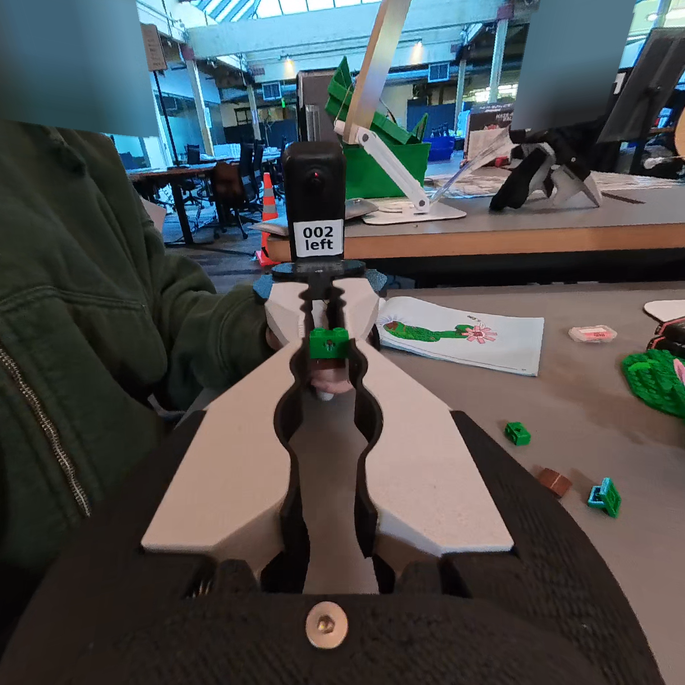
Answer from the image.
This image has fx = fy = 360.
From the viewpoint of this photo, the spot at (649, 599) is 17.0cm away.
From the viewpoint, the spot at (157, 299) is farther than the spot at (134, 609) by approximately 32.6cm.
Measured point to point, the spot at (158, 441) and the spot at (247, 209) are 485.1cm apart.
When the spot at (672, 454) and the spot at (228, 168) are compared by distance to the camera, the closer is the spot at (672, 454).
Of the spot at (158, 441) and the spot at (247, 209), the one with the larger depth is the spot at (247, 209).
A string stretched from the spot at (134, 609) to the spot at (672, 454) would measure 32.7cm.
